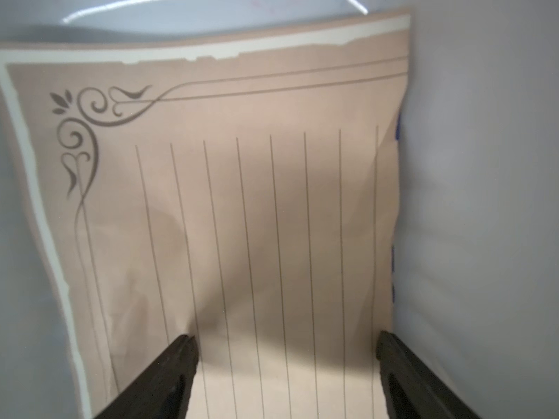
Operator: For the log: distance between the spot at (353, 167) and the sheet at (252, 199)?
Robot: ~0.039 metres
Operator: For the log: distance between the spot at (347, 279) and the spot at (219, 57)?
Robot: ~0.090 metres
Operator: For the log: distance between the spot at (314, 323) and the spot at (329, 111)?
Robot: ~0.079 metres
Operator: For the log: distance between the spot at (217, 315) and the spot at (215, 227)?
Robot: ~0.035 metres
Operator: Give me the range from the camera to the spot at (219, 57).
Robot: Close to 0.079 metres.
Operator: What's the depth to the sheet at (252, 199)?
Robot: Somewhere near 0.089 metres.
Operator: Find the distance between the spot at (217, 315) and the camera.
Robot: 0.098 metres, roughly.
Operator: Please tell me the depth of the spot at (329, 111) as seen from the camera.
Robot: 0.082 metres.
